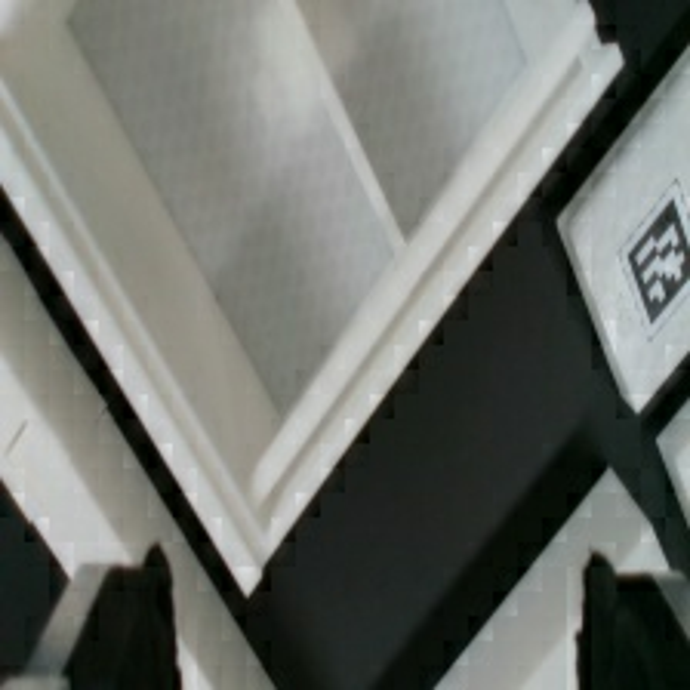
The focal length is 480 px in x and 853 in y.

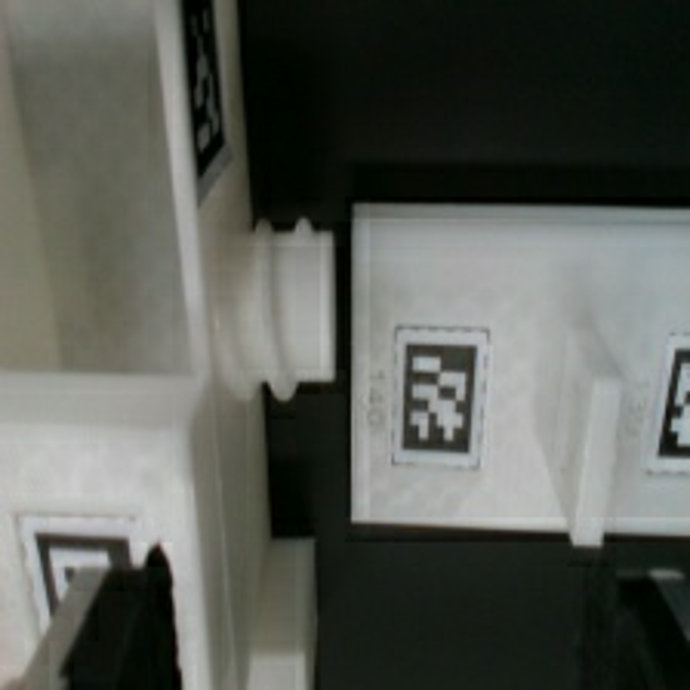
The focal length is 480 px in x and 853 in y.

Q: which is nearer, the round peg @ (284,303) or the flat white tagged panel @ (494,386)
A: round peg
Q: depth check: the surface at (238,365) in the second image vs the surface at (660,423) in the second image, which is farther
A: surface at (660,423) in the second image
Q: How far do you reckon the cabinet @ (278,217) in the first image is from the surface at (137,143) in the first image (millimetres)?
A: 54
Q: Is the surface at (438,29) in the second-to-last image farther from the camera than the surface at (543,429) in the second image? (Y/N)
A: Y
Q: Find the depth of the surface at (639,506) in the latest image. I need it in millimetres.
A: 147
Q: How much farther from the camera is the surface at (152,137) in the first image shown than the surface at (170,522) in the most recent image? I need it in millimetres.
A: 83
